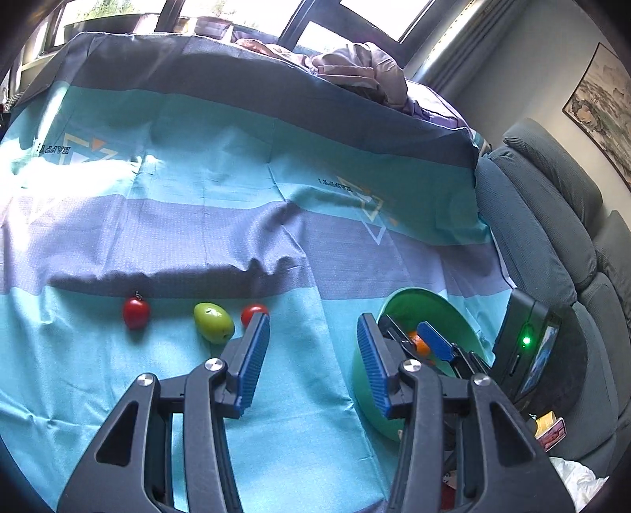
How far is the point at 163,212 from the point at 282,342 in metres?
0.22

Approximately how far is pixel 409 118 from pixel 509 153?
65.2 cm

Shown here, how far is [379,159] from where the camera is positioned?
1.909 ft

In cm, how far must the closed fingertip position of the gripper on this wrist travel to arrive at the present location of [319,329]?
11.5

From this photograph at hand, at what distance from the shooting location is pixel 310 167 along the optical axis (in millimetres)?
495

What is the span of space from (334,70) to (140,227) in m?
0.53

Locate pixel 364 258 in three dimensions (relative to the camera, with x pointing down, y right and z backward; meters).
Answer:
(0.000, 0.081, -0.400)

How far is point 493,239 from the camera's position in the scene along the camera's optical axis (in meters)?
0.61

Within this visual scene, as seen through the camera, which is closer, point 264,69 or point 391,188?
point 264,69

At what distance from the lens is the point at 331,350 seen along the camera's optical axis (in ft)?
0.75

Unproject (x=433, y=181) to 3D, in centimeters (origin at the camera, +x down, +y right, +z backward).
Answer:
(-21.7, 33.1, -60.6)

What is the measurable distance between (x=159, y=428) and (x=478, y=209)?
0.88 meters

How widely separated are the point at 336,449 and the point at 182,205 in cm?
34.5

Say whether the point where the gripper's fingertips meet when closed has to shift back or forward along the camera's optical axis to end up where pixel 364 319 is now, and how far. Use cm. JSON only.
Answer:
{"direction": "back", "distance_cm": 1.8}

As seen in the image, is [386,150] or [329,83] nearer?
[329,83]

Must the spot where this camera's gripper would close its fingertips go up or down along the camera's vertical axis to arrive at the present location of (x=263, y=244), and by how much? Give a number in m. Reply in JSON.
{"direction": "up", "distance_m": 0.051}

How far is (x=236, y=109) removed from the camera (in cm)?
39.5

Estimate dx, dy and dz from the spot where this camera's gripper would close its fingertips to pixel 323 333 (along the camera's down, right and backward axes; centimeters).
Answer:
(4.1, 0.7, -10.7)

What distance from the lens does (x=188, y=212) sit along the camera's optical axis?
0.947ft

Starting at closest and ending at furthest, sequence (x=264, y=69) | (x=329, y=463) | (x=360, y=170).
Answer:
(x=329, y=463) → (x=264, y=69) → (x=360, y=170)

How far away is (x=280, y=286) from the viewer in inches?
10.47

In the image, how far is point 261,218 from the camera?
305 mm

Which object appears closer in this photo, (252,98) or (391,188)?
(252,98)

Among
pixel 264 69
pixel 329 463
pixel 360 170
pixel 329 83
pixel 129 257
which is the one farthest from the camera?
pixel 360 170

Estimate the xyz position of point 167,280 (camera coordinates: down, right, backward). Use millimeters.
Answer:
(22, -144, -201)

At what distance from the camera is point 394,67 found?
0.43 m

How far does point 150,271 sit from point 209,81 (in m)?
0.39
